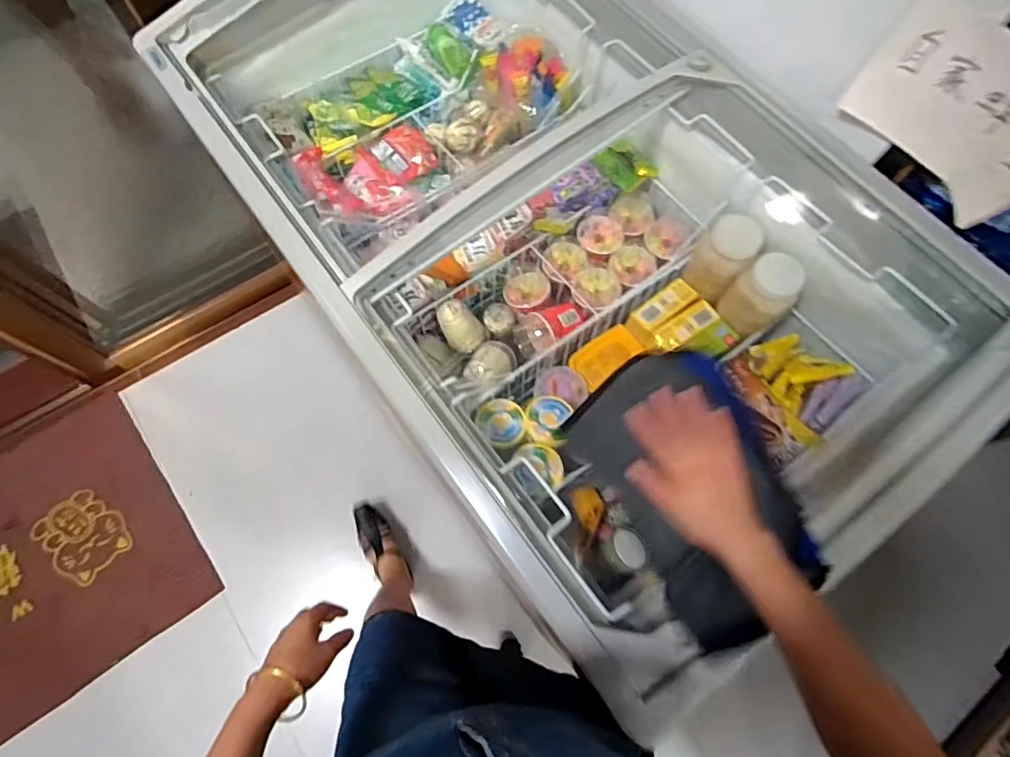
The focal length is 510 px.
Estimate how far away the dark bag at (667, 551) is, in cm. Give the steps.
Edges: (602, 383), (766, 633)
Physical span ≈ 30.9 cm
Span in the image = √((766 − 602)² + (633 − 383)²) = 299 px
Distance from the camera = focal length × physical span / span in the image = 510 × 30.9 / 299 = 52.7 cm
